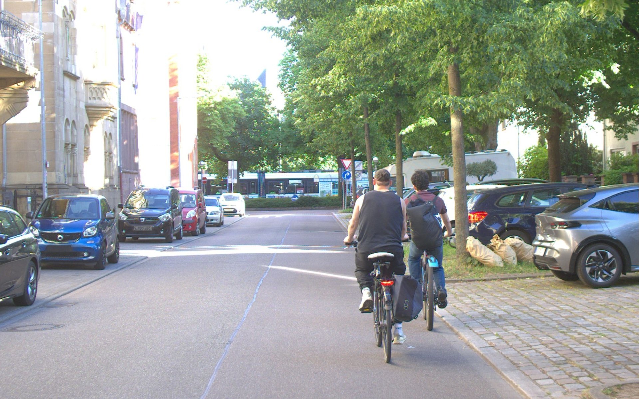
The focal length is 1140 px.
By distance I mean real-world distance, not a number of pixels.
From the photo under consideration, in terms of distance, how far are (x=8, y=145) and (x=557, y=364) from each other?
67.5 feet

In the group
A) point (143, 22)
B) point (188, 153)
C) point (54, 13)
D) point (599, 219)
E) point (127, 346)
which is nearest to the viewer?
point (127, 346)

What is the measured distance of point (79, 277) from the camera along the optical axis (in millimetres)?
22215

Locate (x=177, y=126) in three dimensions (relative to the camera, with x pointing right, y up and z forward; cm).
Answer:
(-869, 427, 7082)

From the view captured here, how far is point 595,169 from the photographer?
5521 centimetres

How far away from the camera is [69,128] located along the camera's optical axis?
35.5 metres

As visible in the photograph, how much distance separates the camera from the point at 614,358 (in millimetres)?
10165

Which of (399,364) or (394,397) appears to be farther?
(399,364)

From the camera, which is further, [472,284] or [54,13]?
[54,13]

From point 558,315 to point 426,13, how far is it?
476 cm

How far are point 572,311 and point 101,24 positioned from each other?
1140 inches

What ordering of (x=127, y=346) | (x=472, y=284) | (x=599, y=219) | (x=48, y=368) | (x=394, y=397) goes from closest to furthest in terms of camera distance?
(x=394, y=397), (x=48, y=368), (x=127, y=346), (x=599, y=219), (x=472, y=284)

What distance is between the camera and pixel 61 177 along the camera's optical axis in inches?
1377

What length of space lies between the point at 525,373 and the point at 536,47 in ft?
25.6

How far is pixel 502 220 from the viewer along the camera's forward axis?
21398 mm

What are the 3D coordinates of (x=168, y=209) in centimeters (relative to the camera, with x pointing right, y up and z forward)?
(-475, -45, 3629)

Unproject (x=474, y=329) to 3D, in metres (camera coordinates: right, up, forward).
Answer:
(1.79, -1.52, 13.01)

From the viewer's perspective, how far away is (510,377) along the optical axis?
31.5 feet

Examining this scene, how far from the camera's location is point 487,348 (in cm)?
1132

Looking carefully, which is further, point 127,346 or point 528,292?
point 528,292

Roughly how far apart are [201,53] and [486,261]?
193 feet

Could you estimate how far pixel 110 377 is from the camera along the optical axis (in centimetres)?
983

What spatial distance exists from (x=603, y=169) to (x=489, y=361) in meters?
46.7
